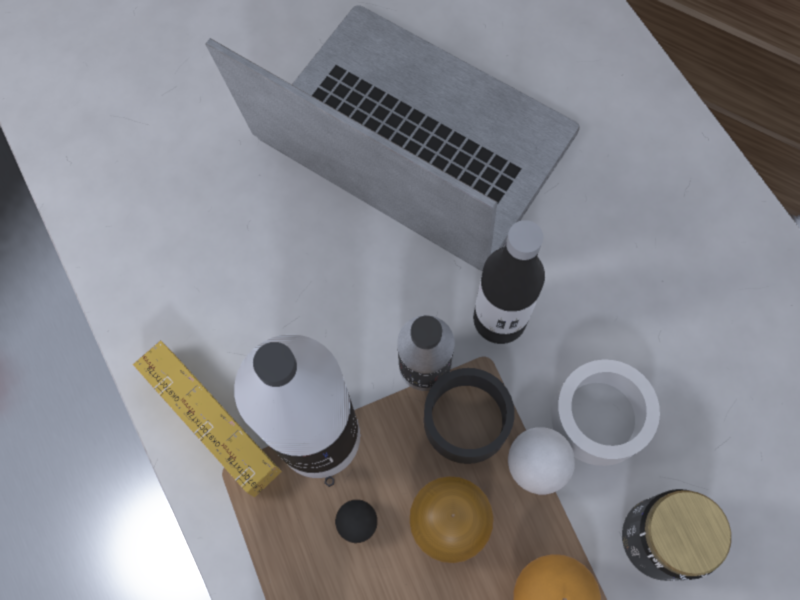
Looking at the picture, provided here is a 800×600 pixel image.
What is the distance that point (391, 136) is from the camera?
39.85 inches

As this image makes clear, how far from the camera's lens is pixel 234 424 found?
34.32 inches

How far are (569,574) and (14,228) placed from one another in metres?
1.315

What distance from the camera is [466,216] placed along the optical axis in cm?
82.6

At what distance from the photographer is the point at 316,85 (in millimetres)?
1036

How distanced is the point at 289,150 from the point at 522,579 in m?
0.531

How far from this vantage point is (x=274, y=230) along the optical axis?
0.988 meters

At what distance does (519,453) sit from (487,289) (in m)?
0.168

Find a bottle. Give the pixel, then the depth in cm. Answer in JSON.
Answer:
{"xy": [510, 285], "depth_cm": 79.0}

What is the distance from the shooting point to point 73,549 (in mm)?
1464

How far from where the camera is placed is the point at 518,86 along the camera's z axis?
104.5 centimetres

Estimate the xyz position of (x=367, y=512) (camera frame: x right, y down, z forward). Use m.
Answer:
(-0.032, 0.210, 0.846)

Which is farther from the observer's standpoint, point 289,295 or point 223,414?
point 289,295

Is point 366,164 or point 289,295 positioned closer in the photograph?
point 366,164

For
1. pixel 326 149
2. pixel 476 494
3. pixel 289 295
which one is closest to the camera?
pixel 476 494

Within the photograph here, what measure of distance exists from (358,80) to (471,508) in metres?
0.530

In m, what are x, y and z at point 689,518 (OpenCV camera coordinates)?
(0.265, 0.200, 0.782)

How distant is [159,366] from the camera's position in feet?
2.929
